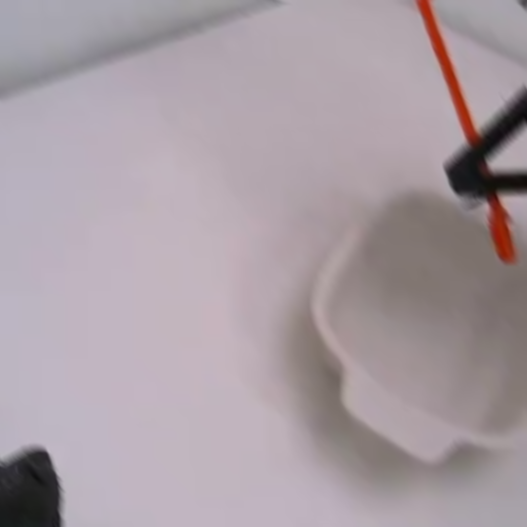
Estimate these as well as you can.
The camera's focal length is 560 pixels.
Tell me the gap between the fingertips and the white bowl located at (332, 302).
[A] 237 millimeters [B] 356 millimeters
[A]
